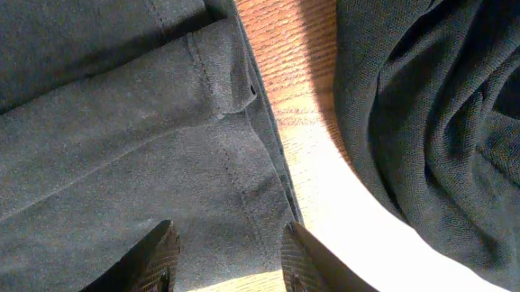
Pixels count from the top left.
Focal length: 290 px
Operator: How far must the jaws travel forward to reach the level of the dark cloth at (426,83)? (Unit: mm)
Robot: Estimated 50 mm.
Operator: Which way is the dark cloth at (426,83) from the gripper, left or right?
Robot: Right.
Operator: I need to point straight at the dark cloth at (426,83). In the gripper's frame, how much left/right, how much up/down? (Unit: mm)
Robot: Shift 85 mm to the right and 37 mm up.
